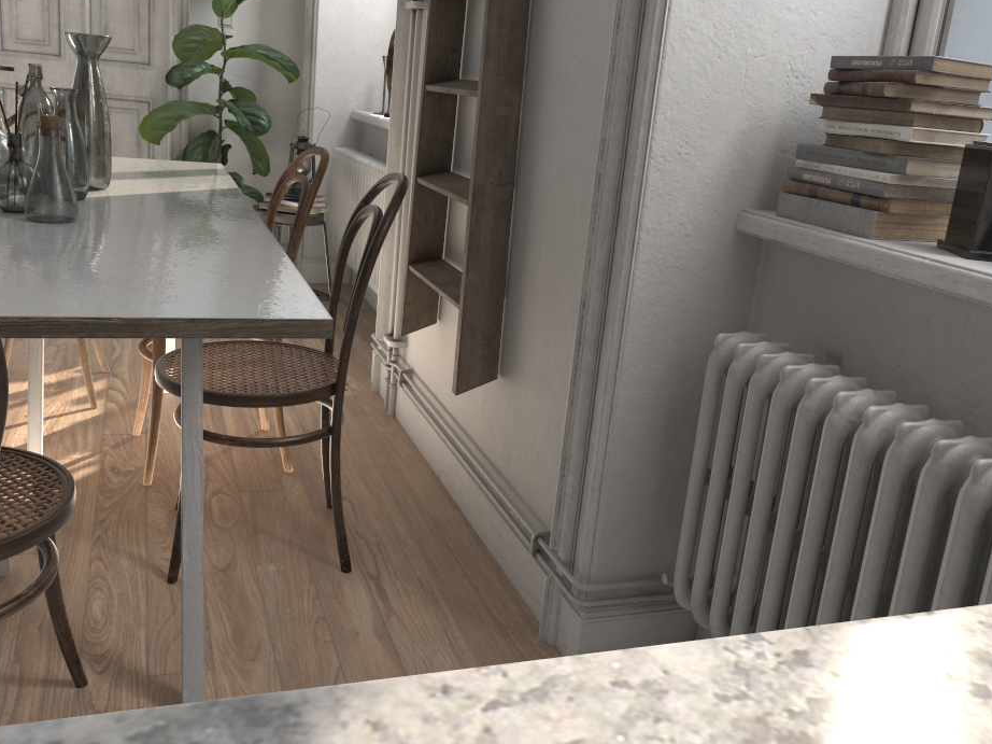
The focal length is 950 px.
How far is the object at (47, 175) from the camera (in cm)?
194.7
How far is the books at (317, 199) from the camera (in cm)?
420.8
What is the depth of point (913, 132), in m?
1.584
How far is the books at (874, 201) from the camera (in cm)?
163.4
